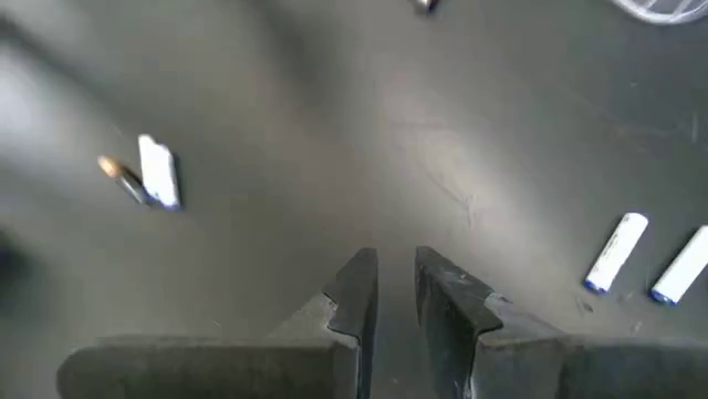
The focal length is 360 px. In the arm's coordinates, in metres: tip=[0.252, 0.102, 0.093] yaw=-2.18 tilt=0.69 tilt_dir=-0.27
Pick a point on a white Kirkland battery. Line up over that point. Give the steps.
White Kirkland battery: pixel (617, 248)
Going straight down, the gripper lands at: (426, 283)
Error right in the picture ≈ 0.097 m
Error up in the picture ≈ 0.015 m
Picture right, in the arm's axes = (cos(yaw), sin(yaw)) = (cos(-2.18), sin(-2.18)) = (-0.572, -0.820)
Picture up, in the arm's axes = (-sin(yaw), cos(yaw)) = (0.820, -0.572)
Move = error right × picture right + error up × picture up = 0.097 × (-0.572, -0.820) + 0.015 × (0.820, -0.572) = (-0.043, -0.088) m
Goal = tip + move = (0.252, 0.102) + (-0.043, -0.088) = (0.209, 0.014) m
Distance to move = √((-0.043)² + (-0.088)²) = 0.098 m
Already lined up (within 0.02 m)? 0.098 ≥ 0.02, so no
